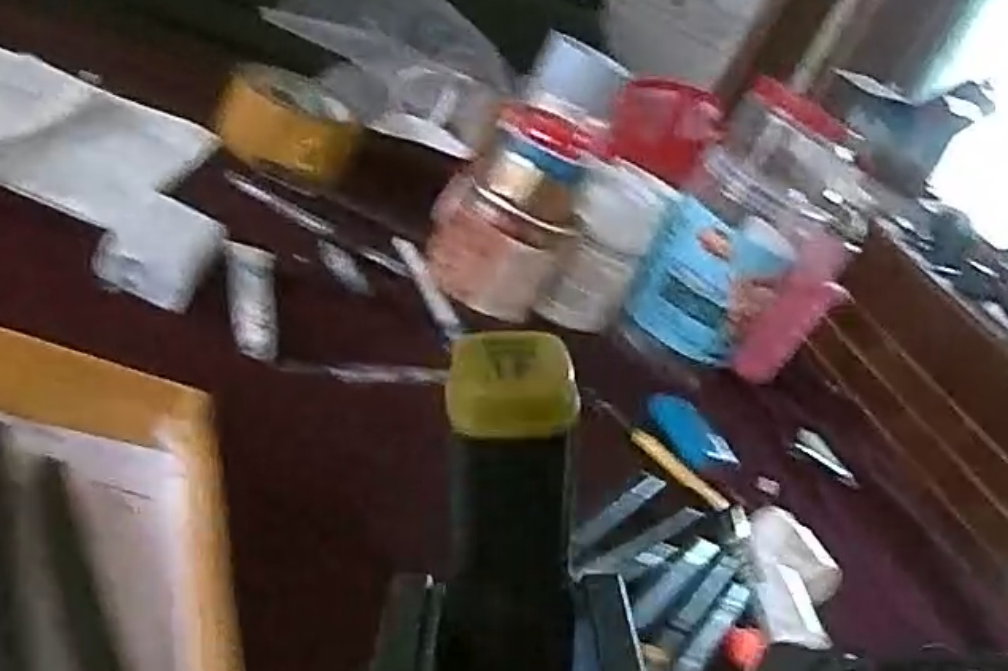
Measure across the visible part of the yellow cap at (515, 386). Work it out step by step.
Actual span ≈ 1.4 cm
Edges: (446, 386), (575, 386)
Span in the image = 575 − 446 = 129 px
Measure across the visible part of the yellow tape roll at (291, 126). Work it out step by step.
Actual span ≈ 10.4 cm
Edges: (222, 101), (355, 146)
Span in the image = √((355 − 222)² + (146 − 101)²) = 140 px
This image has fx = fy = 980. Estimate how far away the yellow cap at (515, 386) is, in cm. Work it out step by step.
Distance = focal length × actual span / span in the image = 980 × 1.4 / 129 = 10.6 cm
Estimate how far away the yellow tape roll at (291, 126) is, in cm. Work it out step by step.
Distance = focal length × actual span / span in the image = 980 × 10.4 / 140 = 72.8 cm
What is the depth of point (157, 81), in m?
0.72
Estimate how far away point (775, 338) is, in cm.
78.4
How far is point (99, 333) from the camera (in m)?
0.43
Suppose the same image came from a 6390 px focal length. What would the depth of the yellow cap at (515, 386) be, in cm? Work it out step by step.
Distance = focal length × actual span / span in the image = 6390 × 1.4 / 129 = 69.3 cm
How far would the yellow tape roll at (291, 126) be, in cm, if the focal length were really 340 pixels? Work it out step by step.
Distance = focal length × actual span / span in the image = 340 × 10.4 / 140 = 25.3 cm
